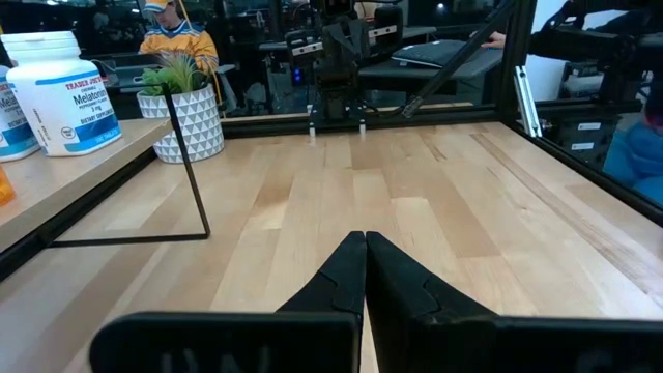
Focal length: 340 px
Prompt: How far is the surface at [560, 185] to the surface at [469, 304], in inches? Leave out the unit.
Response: 19.2

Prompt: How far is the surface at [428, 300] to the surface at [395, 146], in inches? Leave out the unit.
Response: 22.9

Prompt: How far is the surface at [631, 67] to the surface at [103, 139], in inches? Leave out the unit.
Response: 35.6

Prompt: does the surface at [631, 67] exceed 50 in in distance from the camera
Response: No

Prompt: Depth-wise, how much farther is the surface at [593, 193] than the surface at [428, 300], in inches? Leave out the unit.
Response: 14.7

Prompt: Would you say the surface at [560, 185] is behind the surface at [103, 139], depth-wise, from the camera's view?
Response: Yes

